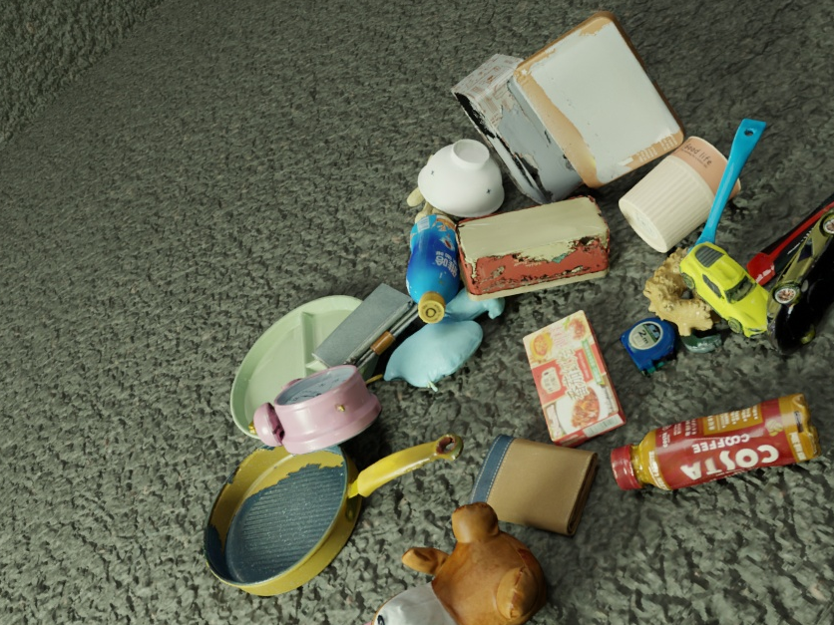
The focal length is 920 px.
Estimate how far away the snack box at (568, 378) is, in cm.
96.1
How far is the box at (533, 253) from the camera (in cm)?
104.6
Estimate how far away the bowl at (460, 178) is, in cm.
120.9
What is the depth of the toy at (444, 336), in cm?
108.0
